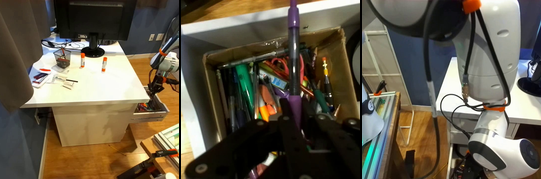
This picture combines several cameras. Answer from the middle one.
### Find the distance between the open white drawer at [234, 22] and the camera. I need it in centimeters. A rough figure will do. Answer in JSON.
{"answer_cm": 23}

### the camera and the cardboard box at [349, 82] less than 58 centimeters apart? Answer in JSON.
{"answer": true}

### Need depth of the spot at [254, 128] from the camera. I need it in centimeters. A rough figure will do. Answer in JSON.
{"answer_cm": 11}

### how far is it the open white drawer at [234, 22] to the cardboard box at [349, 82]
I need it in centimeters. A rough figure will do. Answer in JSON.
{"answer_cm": 18}

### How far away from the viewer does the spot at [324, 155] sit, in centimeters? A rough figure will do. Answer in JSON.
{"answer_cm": 9}

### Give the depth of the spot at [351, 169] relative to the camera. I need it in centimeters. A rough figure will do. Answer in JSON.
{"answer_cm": 8}

